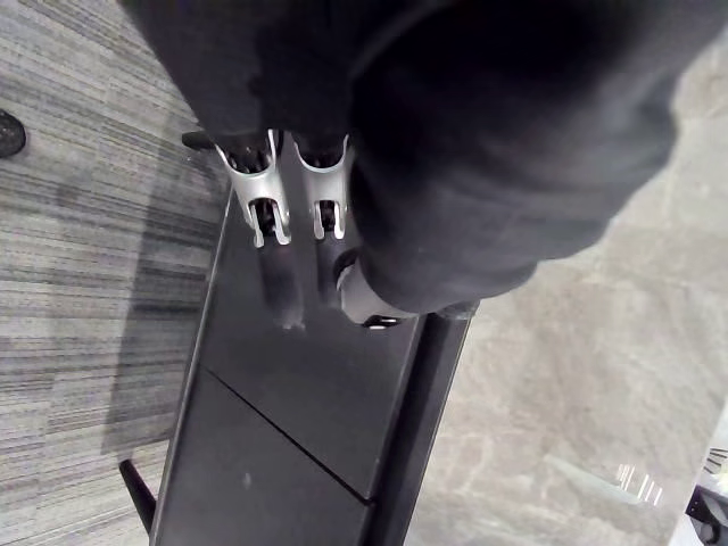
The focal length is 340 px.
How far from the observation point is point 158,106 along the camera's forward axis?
58.5cm

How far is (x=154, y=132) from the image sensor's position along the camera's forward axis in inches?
23.23

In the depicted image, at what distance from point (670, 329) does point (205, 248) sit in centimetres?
73.8

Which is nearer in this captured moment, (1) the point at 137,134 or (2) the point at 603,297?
(2) the point at 603,297

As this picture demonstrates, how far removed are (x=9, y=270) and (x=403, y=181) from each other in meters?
0.689

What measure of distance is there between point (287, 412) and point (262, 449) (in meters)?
0.061

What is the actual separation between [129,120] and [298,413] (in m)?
0.554

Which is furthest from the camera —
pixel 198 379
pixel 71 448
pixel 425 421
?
pixel 71 448

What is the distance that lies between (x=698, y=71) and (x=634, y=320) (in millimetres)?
149

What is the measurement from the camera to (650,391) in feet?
0.649

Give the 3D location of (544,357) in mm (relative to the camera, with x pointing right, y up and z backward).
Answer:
(114, -48, -230)

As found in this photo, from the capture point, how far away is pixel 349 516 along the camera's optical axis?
31.0 centimetres

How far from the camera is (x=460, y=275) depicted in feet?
0.241

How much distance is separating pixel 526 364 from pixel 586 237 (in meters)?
0.195

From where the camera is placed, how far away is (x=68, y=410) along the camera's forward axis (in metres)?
0.597

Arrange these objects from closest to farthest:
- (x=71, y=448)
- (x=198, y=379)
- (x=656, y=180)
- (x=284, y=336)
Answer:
1. (x=656, y=180)
2. (x=284, y=336)
3. (x=198, y=379)
4. (x=71, y=448)

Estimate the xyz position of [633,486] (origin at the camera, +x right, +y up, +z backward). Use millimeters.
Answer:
(150, -116, -199)

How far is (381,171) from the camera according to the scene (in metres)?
0.059

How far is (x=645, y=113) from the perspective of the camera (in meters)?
0.048

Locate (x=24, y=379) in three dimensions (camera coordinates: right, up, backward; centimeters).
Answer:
(-55.3, -14.8, -53.7)

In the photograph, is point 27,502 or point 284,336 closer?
point 284,336

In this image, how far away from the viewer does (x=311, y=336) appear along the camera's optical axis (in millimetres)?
356

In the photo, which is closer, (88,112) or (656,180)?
(656,180)
